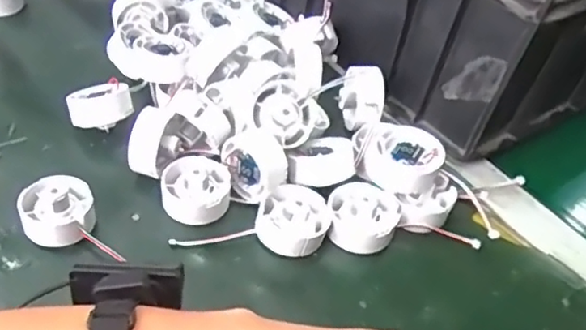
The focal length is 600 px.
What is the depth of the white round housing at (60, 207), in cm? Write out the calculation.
Opposite edges: (17, 211), (95, 211)
Physical span: about 6.0 cm
Span in pixels = 95 - 17 = 78 px
Distance = focal length * physical span / span in pixels = 600 * 6.0 / 78 = 46.2 cm
